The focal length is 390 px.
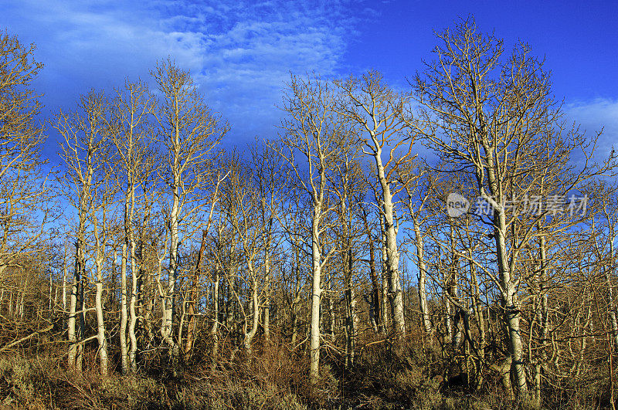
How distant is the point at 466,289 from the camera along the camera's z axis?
893 cm

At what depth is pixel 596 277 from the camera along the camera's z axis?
807 cm

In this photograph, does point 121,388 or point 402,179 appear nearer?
point 121,388

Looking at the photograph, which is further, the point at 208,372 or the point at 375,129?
the point at 375,129

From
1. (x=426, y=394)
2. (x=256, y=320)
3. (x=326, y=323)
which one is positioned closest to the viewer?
(x=426, y=394)

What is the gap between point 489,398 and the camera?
8.16 m

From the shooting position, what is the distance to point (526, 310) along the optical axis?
24.5 feet

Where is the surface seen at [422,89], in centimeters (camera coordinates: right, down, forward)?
(274, -277, 932)

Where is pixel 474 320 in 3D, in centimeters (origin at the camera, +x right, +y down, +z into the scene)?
(459, 321, 1073)

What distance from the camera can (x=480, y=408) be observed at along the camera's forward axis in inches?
297

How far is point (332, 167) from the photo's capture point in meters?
14.6

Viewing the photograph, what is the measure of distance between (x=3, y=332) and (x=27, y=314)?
13447 mm

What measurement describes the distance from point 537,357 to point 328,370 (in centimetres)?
649

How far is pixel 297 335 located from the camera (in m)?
18.5

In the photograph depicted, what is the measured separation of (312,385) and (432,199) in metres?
11.3

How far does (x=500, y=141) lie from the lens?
8594 millimetres

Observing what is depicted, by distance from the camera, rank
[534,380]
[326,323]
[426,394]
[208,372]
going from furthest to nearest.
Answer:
[326,323] → [208,372] → [426,394] → [534,380]

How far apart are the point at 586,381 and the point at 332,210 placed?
29.4 ft

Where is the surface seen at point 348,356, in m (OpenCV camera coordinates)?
(1.42, 5.40, 13.82)

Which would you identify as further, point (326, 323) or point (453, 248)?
point (326, 323)

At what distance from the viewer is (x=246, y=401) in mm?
9000

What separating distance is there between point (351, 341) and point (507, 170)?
29.7ft

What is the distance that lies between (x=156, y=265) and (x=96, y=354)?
12.5 feet
